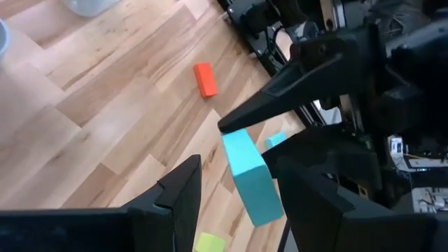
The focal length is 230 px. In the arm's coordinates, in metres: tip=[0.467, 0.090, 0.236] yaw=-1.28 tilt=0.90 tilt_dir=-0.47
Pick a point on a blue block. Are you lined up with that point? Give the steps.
Blue block: pixel (251, 176)
Where the gripper would land if it went straight down: (246, 167)
Gap right in the image ≈ -0.008 m (as if seen from straight overhead; perspective puts the point's pixel right of the landing spot)
Gap up in the image ≈ -0.005 m
Image right, in the arm's axes = (cos(yaw), sin(yaw)) = (cos(-1.28), sin(-1.28)) = (0.287, -0.958)
Image up, in the arm's axes = (-sin(yaw), cos(yaw)) = (0.958, 0.287)
Move = gap right × image right + gap up × image up = -0.008 × (0.287, -0.958) + (-0.005) × (0.958, 0.287) = (-0.007, 0.006) m
Target = tip + move = (0.467, 0.090) + (-0.007, 0.006) = (0.460, 0.096) m
Distance to move = √((-0.007)² + 0.006²) = 0.009 m
Lined up (within 0.02 m)? 0.009 < 0.02, so yes
